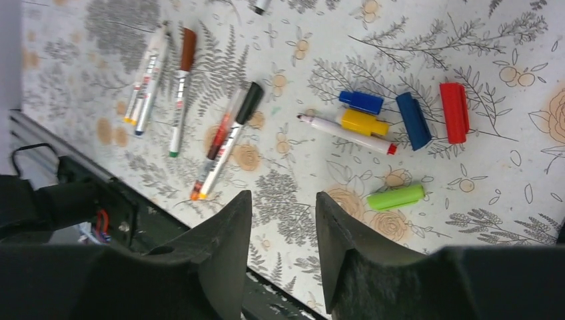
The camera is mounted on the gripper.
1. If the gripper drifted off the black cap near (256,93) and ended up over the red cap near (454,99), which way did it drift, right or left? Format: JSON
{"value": "right"}
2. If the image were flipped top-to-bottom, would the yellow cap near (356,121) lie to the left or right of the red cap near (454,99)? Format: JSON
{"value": "left"}
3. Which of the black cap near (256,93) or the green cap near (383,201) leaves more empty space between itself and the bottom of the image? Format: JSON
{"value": "the black cap"}
